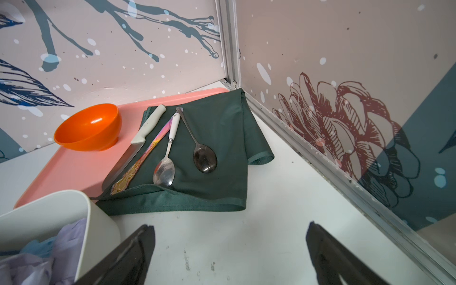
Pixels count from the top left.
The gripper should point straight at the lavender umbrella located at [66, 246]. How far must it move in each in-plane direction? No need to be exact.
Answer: 16cm to the left and 6cm down
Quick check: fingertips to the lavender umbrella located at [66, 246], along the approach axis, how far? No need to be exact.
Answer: about 3cm
